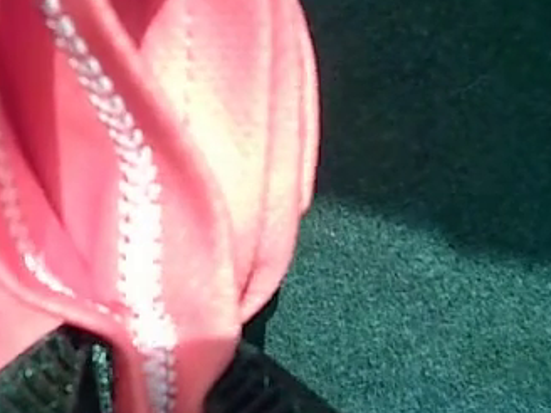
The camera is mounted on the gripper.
Query: Work out how much farther pixel x=459, y=187 lies from the camera than pixel x=103, y=338 does.
1: 17.2 centimetres
2: 10.1 centimetres
Result: 2
Query: Work out how much farther pixel x=516, y=247 lies from the camera than pixel x=215, y=390 does.
1: 2.6 centimetres
2: 5.3 centimetres
3: 10.8 centimetres
Result: 3
Query: Is the camera more than 47 centimetres away from pixel x=429, y=162?
1: No
2: Yes
Result: 1
Query: What distance separates pixel x=378, y=67 from the camera?
1: 49.8 centimetres
2: 21.3 centimetres
3: 32.6 centimetres
Result: 2
Query: Estimate depth: pixel x=513, y=61.
1: 32.0 centimetres
2: 47.8 centimetres
3: 21.5 centimetres
Result: 3
Query: what is distance between pixel x=215, y=390 and pixel x=103, y=338
1: 2.0 centimetres
2: 7.0 centimetres
3: 13.1 centimetres
4: 3.7 centimetres
Result: 1
